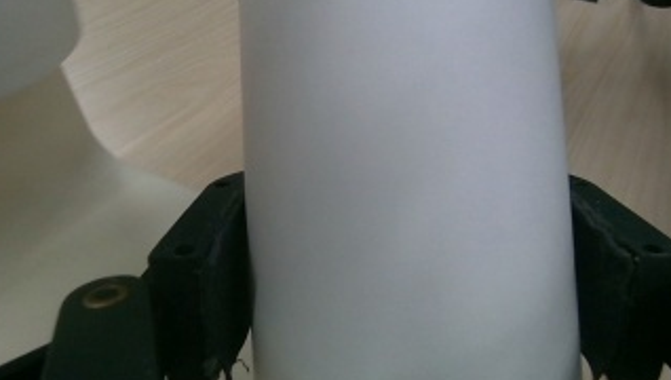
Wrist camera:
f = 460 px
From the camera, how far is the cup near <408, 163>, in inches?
Looks like 2.4 inches.
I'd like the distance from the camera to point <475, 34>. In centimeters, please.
Maybe 6.3 centimeters.
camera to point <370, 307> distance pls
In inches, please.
I'd say 2.5 inches.
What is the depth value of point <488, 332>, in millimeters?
63 millimeters, roughly.
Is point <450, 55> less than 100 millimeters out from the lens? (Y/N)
Y
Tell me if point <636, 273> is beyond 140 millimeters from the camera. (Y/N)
N
